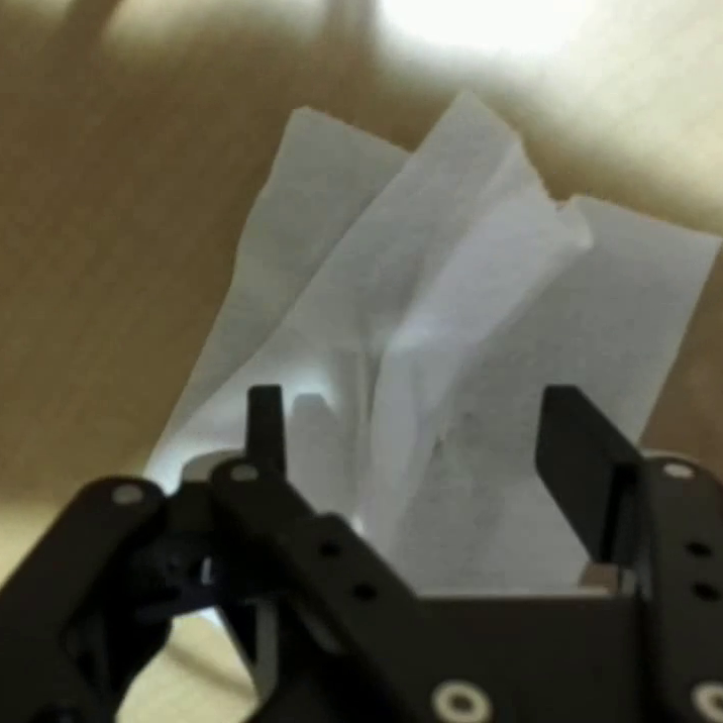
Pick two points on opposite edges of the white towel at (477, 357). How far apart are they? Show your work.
Actual span ≈ 11.7 cm
Edges: (239, 259), (644, 427)
Apparent span = √((644 - 239)² + (427 - 259)²) = 438 px
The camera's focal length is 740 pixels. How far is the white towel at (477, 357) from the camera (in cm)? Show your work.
Depth = focal length × actual span / apparent span = 740 × 11.7 / 438 = 19.8 cm
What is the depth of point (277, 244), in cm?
20.4
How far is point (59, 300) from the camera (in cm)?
22.5
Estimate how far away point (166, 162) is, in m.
0.206
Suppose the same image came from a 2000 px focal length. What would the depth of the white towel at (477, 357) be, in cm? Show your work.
Depth = focal length × actual span / apparent span = 2000 × 11.7 / 438 = 53.4 cm
